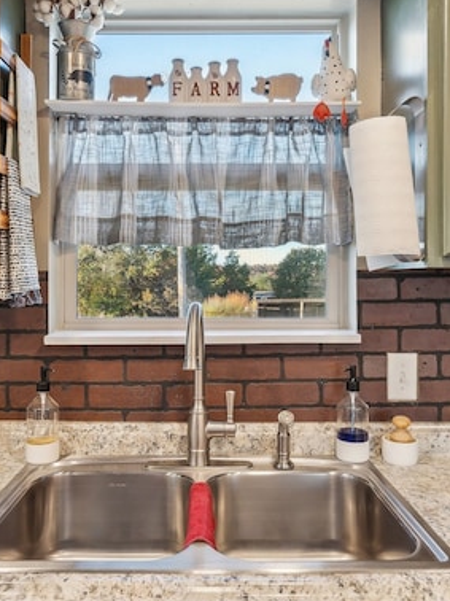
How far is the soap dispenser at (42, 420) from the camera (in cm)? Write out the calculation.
Endpoints: (42, 364), (42, 464)
True span ≈ 28.0 cm
Span in pixels = 464 - 364 = 100 px
Focal length ≈ 500 px
Distance from the camera = focal length × true span / span in pixels = 500 × 28.0 / 100 = 140.0 cm
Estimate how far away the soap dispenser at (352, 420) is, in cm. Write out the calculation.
Endpoints: (353, 365), (352, 463)
True span ≈ 27.0 cm
Span in pixels = √((353 - 352)² + (463 - 365)²) = 98 px
Distance from the camera = focal length × true span / span in pixels = 500 × 27.0 / 98 = 137.8 cm
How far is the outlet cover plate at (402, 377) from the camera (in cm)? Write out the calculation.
Endpoints: (401, 352), (401, 402)
True span ≈ 14.7 cm
Span in pixels = 402 - 352 = 50 px
Distance from the camera = focal length × true span / span in pixels = 500 × 14.7 / 50 = 147.0 cm
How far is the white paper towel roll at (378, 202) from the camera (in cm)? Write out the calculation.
Endpoints: (374, 116), (392, 266)
True span ≈ 36.8 cm
Span in pixels = √((392 - 374)² + (266 - 116)²) = 151 px
Distance from the camera = focal length × true span / span in pixels = 500 × 36.8 / 151 = 121.9 cm
